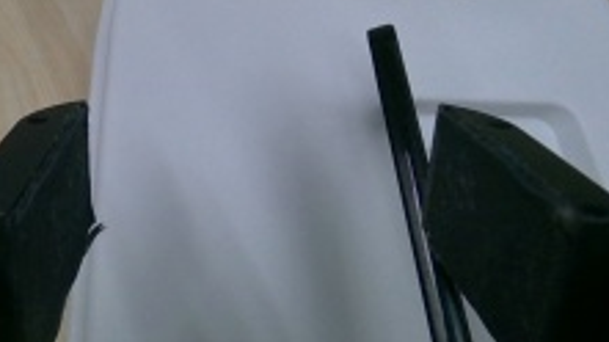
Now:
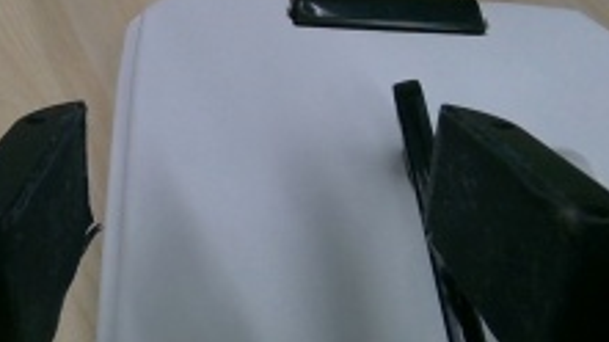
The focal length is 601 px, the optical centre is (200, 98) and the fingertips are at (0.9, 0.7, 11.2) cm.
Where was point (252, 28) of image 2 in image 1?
out of view
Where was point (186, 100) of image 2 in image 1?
[162, 60]
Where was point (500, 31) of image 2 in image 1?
out of view
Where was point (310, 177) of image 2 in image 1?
[286, 138]
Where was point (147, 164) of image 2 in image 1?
[122, 128]
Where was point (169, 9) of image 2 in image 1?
out of view
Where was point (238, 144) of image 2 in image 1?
[215, 104]
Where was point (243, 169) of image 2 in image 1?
[220, 129]
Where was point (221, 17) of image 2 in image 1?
out of view
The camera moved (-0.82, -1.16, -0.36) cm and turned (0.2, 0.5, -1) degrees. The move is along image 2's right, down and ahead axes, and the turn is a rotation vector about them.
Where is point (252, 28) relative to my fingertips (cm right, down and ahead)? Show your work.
In image 1: out of view, so can't triangulate
Depth ~ 19.9 cm
Right of the camera = (x - centre x) * depth / focal length = (252 - 200) * 19.9 / 601 = 1.7 cm
Down from the camera = (y - centre y) * depth / focal length = (28 - 98) * 19.9 / 601 = -2.3 cm
Offset = (right, down, depth) - fingertips = (1.7, -2.3, 19.9) - (0.9, 0.7, 11.2) = (0.8, -3.0, 8.7) cm
Between the fingers? no
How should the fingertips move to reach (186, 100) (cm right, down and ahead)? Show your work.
In image 1: (162, 60)
Lens distortion: small
Without the rotation = (162, 60) rotated by (-0.2, -0.5, 1) degrees = (157, 61)
Shift in y = 61 - 100 = -39 px
Pixels from centre = 61 - 98 = -37 px
Depth = (focal length * move down - pixels from centre * move ahead) / shift = (601 * (-1.16) - (-37) * (-0.36)) / (-39) = (-697.16 - 13.32) / (-39) = -710.48 / (-39) = 18.2 cm
Right of the camera = (x - centre x) * depth / focal length = (186 - 200) * 18.2 / 601 = -0.4 cm
Down from the camera = (y - centre y) * depth / focal length = (100 - 98) * 18.2 / 601 = 0.1 cm
Offset = (right, down, depth) - fingertips = (-0.4, 0.1, 18.2) - (0.9, 0.7, 11.2) = (-1.3, -0.6, 7.0) cm
Between the fingers? no
